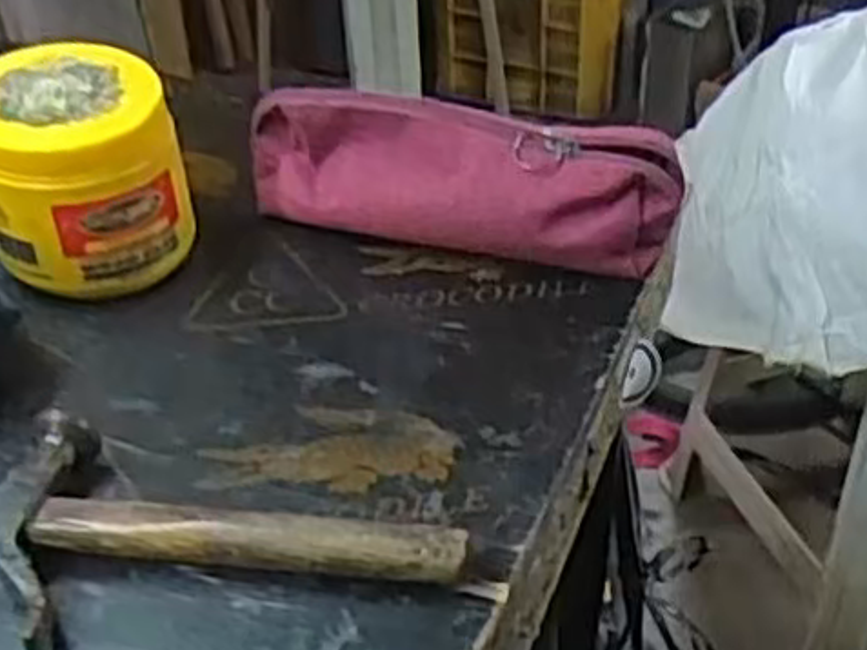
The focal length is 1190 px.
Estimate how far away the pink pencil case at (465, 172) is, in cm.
62.0
